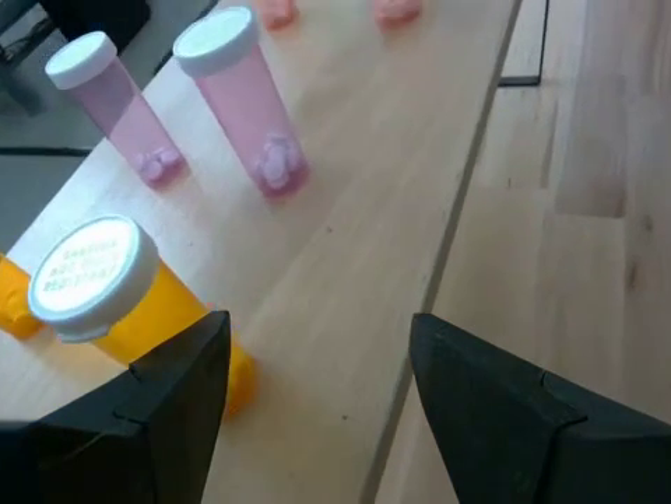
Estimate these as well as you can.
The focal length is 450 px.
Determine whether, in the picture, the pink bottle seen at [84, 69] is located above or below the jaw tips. above
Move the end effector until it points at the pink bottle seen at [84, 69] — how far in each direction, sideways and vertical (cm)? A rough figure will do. left 9, up 6
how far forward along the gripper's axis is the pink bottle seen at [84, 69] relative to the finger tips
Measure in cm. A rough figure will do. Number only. 8
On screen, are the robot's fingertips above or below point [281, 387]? above
